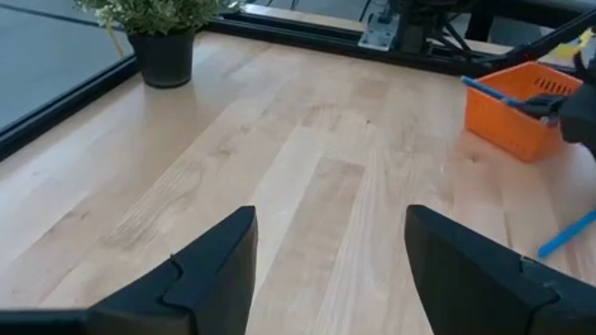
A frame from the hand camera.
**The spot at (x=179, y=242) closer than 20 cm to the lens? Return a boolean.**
False

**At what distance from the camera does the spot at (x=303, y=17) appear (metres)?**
0.781 m

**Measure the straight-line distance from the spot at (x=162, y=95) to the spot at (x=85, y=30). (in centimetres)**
284.8 cm

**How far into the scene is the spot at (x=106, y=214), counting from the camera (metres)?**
0.361 m

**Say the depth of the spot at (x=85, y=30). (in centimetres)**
288.1 cm

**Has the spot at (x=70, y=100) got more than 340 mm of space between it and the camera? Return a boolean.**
True

